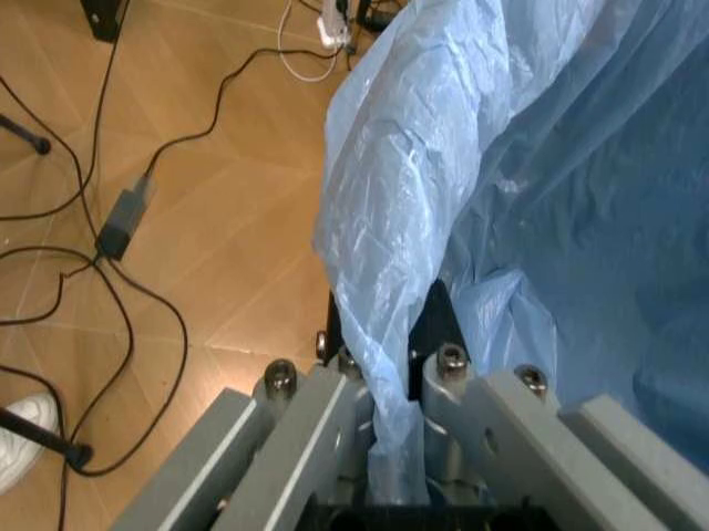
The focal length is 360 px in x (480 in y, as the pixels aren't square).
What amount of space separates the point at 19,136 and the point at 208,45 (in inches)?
19.83

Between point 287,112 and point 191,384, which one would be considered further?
point 287,112

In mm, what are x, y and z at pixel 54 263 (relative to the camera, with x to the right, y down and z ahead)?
(-676, -2, 809)

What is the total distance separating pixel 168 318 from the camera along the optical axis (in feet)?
2.686

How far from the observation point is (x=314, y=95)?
3.585ft

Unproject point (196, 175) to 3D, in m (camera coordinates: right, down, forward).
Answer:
(-0.408, -0.177, 0.941)

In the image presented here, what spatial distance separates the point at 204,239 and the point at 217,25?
1.825 ft

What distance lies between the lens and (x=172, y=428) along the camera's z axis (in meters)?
0.752

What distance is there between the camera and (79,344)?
0.767 metres

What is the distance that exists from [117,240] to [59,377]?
0.245 metres

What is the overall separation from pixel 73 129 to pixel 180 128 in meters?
0.256

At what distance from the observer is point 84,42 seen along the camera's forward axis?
1007 millimetres

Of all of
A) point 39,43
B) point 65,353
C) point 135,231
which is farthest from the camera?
point 39,43

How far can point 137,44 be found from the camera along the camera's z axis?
1036 millimetres

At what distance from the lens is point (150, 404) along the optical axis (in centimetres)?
75.7

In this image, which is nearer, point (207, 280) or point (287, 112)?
point (207, 280)

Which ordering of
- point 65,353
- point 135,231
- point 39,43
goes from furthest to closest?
point 39,43 > point 135,231 > point 65,353

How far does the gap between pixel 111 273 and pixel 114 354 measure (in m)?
0.146

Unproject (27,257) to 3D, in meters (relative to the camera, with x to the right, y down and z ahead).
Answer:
(-0.732, -0.013, 0.802)

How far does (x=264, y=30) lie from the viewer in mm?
1137

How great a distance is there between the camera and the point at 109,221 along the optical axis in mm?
832

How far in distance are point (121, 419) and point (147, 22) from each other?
86.1 cm
